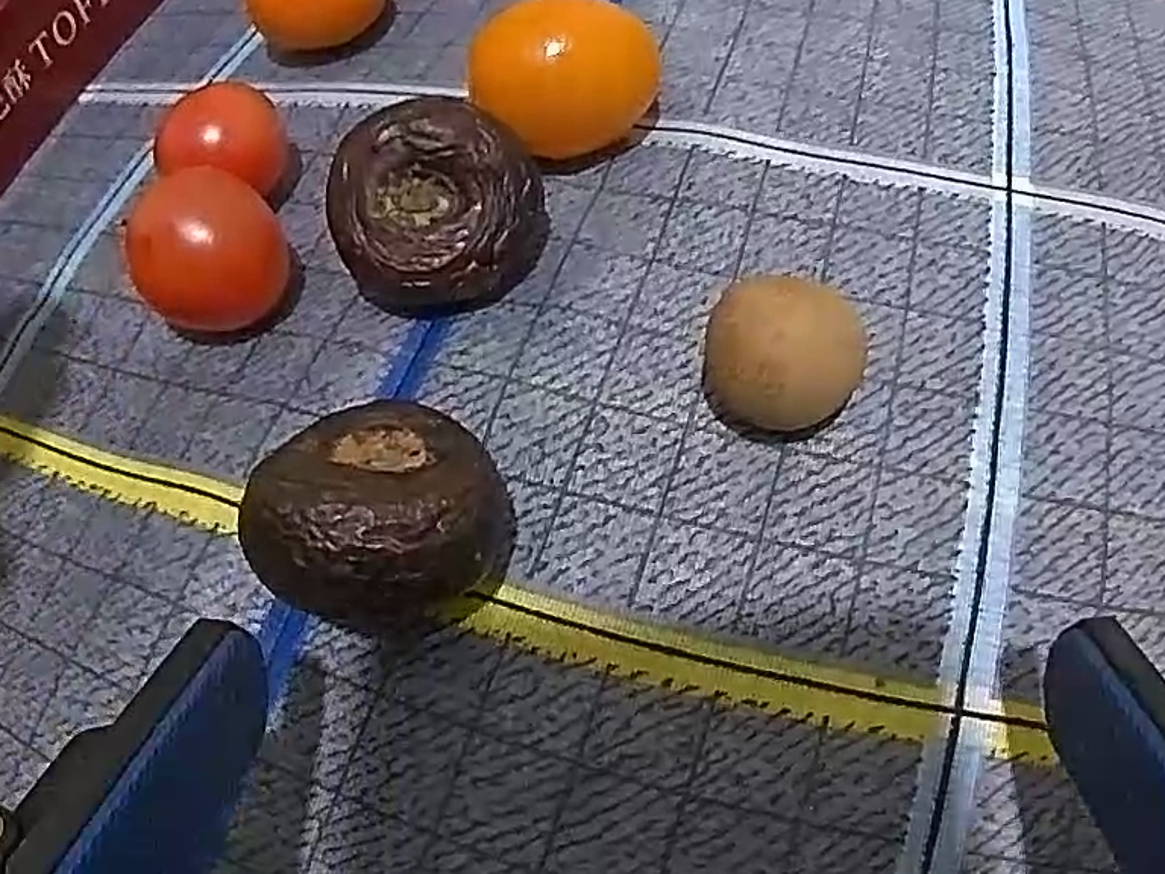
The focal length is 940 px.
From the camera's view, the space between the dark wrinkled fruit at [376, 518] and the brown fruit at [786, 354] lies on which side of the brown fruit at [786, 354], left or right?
Left.
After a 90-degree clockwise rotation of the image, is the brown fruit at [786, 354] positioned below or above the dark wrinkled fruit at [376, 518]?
Below.
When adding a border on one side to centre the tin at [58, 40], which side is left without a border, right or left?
Right.
